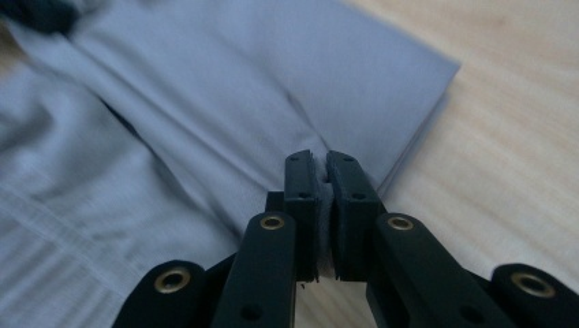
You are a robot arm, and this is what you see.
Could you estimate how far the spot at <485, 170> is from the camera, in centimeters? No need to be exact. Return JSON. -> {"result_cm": 12}
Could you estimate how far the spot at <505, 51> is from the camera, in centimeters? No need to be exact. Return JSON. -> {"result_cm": 15}
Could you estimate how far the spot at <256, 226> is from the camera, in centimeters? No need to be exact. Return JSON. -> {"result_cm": 7}
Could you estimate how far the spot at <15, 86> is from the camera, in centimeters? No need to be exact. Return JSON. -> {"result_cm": 15}
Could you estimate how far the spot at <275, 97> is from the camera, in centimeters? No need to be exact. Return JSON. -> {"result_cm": 12}
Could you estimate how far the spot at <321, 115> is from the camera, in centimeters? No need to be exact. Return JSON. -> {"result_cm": 12}
